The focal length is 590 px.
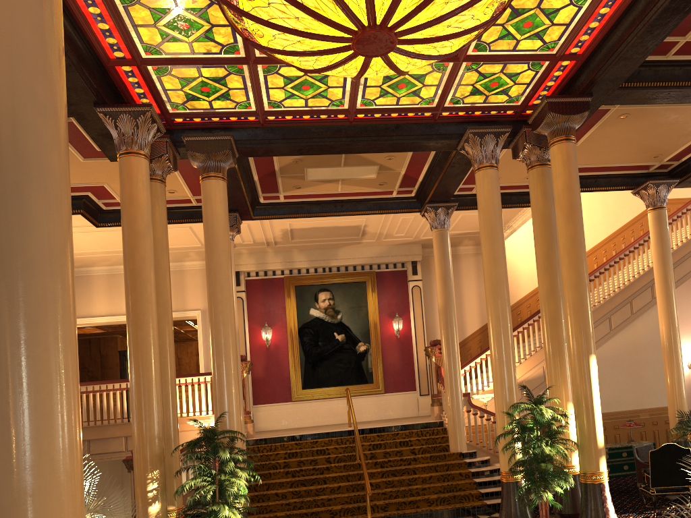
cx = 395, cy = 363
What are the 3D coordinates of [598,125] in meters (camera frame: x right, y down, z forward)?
(3.30, -3.85, 9.50)

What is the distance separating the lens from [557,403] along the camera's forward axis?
8529 millimetres

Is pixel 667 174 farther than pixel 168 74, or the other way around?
pixel 667 174

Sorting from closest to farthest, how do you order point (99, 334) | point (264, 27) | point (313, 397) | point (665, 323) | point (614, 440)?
1. point (264, 27)
2. point (665, 323)
3. point (614, 440)
4. point (313, 397)
5. point (99, 334)

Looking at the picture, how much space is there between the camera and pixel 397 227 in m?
14.5

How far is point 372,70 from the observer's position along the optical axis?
6415 mm

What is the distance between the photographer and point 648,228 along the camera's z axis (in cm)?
1795

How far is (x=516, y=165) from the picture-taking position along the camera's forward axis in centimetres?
1089

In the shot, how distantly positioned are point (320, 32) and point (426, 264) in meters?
11.5

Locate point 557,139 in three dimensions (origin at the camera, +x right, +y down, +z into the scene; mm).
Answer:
(2194, -3022, 7904)

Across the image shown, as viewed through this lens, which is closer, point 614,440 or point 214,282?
point 214,282

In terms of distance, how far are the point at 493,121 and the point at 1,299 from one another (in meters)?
7.95

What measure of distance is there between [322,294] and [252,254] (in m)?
2.16

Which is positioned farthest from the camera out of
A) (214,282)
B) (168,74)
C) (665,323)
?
(665,323)

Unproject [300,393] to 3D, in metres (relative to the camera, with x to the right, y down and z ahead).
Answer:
(-2.47, 0.82, 15.98)

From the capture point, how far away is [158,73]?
6926mm

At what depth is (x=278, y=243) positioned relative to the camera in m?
15.1

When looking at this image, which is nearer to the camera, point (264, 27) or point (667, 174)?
point (264, 27)

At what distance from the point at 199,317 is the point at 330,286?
3.64 meters

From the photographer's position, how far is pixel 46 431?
2.36 meters

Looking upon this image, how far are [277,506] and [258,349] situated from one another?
6754 millimetres

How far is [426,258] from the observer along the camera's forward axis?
669 inches

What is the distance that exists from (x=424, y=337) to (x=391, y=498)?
6927 millimetres
